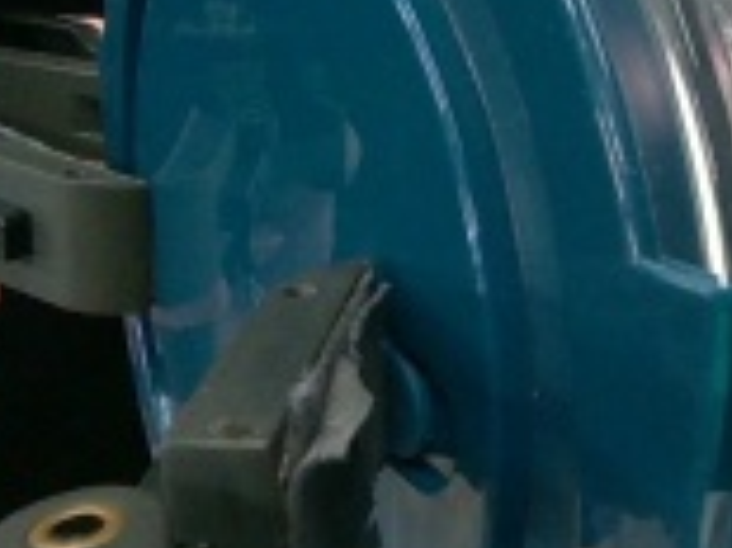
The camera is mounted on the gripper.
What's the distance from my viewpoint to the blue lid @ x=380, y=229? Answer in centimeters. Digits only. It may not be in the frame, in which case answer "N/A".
10.4
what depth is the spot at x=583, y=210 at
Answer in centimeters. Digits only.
7.8
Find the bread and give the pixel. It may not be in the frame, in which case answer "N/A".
N/A
